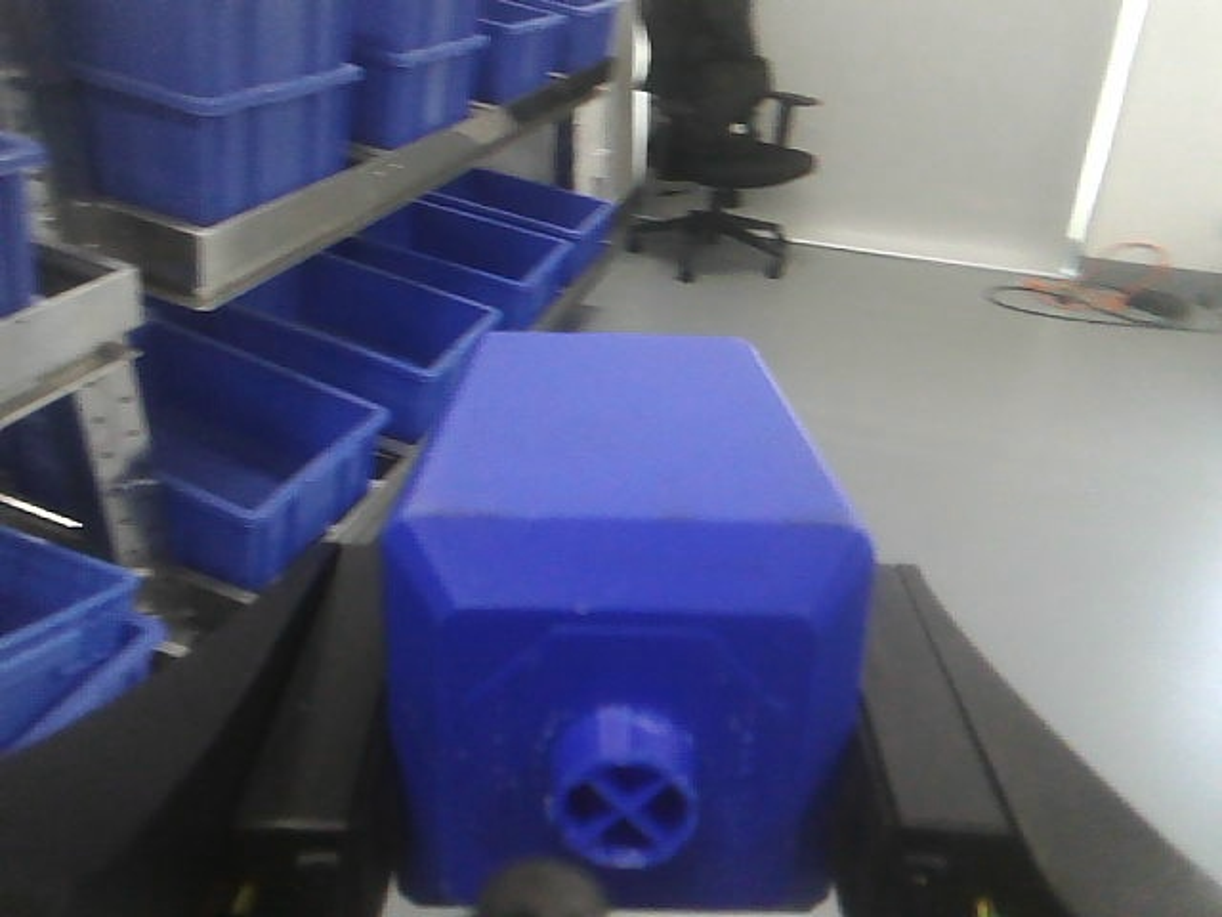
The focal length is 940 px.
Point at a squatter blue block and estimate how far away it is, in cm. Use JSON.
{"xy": [621, 478], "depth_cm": 9.5}
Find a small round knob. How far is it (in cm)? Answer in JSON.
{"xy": [621, 803], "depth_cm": 8.3}
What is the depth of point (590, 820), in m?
0.084
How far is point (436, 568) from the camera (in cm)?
8.2
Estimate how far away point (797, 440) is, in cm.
10.3
